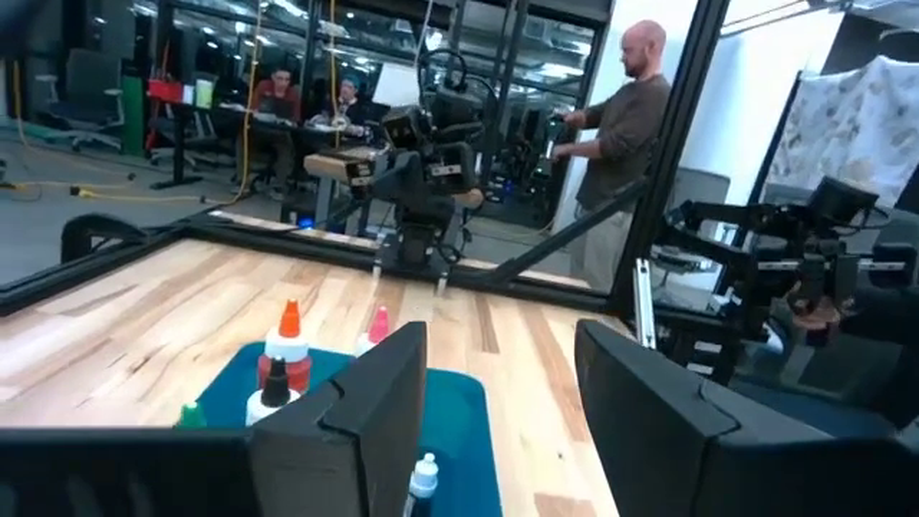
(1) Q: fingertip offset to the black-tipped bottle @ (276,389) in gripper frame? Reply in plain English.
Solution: In the end effector's own frame, reaching the black-tipped bottle @ (276,389) takes a move of 107 mm to the left, 89 mm down and 107 mm forward.
